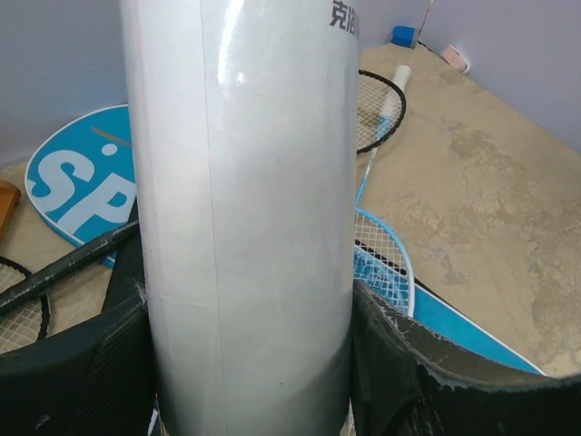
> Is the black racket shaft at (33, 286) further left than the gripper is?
Yes
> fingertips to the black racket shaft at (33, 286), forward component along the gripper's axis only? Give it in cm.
Around 14.2 cm
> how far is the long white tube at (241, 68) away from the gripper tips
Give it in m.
Around 0.088 m
